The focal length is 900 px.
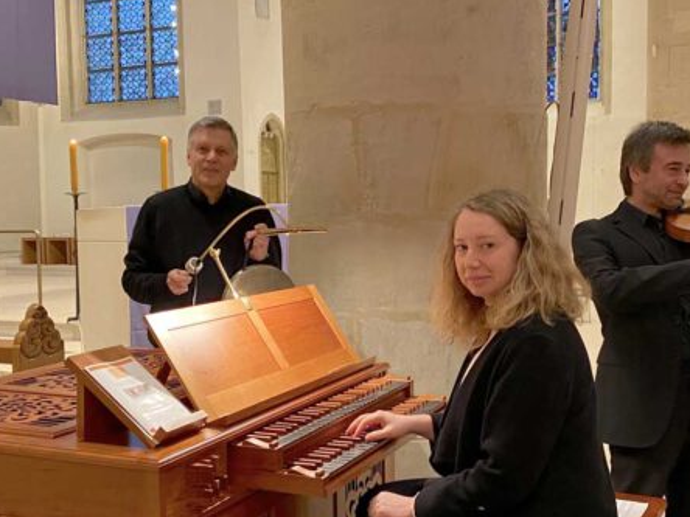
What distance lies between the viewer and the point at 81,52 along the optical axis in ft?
53.5

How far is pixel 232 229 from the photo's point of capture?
3.17m

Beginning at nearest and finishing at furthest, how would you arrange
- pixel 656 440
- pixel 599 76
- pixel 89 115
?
pixel 656 440 < pixel 599 76 < pixel 89 115

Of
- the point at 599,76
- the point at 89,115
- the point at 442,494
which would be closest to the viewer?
the point at 442,494

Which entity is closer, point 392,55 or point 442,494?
point 442,494

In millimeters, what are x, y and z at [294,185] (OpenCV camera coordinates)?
(-195, -283, 3502)

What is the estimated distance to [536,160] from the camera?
3465 millimetres

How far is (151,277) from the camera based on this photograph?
10.1ft

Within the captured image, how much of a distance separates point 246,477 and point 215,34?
12.7 m

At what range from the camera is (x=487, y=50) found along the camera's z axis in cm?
325

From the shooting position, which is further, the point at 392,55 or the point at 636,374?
the point at 392,55

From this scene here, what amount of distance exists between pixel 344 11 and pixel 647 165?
1.26m

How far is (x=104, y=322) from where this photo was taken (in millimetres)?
6318

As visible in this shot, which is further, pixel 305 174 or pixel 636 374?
pixel 305 174

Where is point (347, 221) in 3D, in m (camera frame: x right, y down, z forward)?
(0.01, -0.14, 3.33)

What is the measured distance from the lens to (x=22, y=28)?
718 centimetres

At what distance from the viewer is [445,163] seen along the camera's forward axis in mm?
3243

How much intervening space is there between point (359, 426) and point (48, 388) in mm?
887

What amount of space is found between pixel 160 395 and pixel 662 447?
4.78ft

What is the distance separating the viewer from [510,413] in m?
1.80

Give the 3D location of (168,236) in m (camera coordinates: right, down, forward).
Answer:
(-0.62, -0.08, 3.18)

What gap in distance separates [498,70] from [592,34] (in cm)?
61

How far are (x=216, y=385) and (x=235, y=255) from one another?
1079 millimetres
